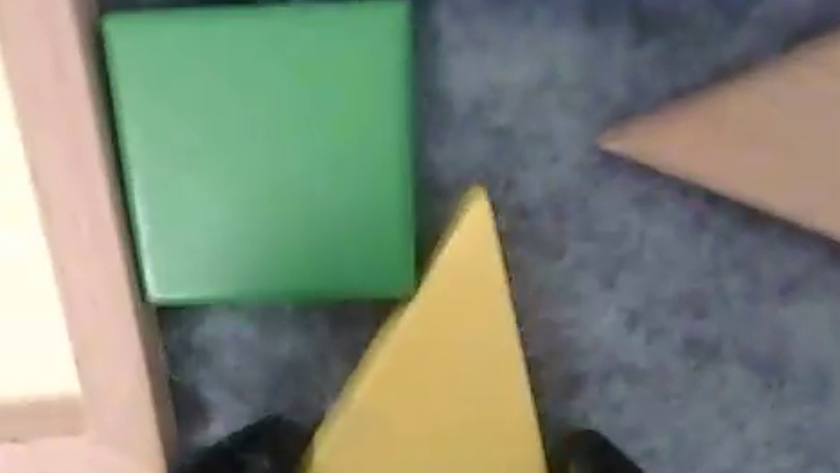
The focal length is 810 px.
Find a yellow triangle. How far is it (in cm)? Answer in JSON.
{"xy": [425, 425], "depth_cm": 10.9}
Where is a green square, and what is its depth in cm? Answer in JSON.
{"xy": [261, 148], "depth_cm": 9.8}
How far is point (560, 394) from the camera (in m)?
0.115
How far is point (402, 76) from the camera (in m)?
0.094
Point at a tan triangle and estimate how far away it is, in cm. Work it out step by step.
Position in the image: (803, 135)
Endpoints: (757, 208), (825, 34)
Apparent size = √((825 - 757)² + (208 - 34)²) = 187 px
Physical size ≈ 2.1 cm
Depth = focal length · physical size / apparent size = 810 · 2.1 / 187 = 9.1 cm
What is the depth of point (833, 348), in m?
0.111
